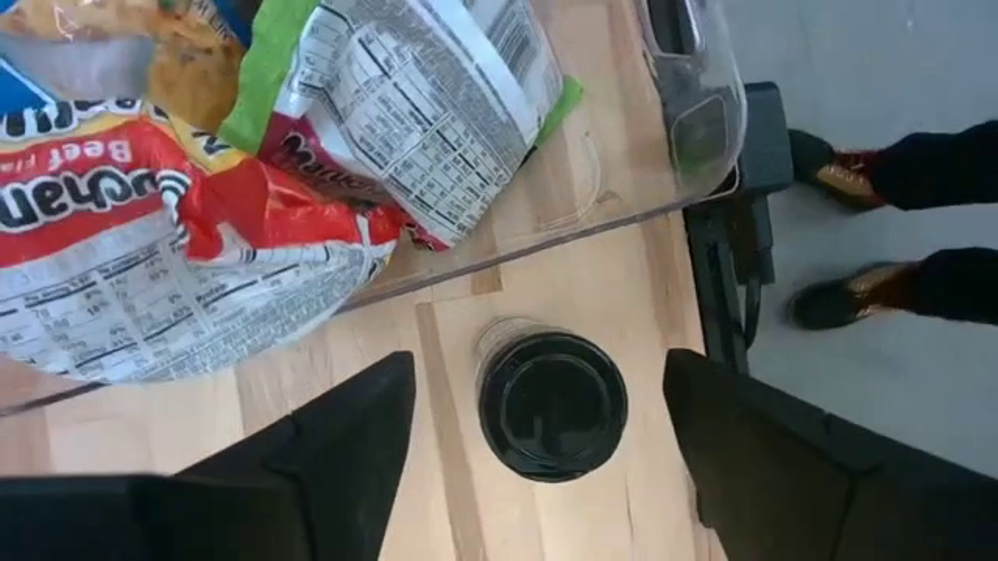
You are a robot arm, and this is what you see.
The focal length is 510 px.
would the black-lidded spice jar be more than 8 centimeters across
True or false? False.
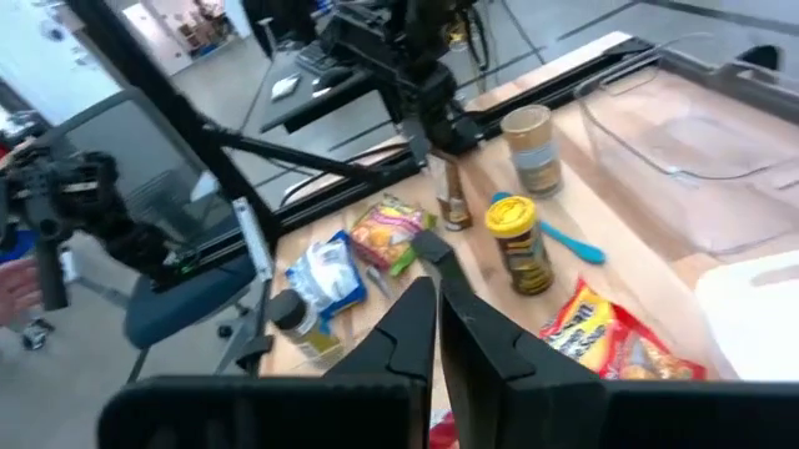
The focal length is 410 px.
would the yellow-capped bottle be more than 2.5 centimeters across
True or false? True.
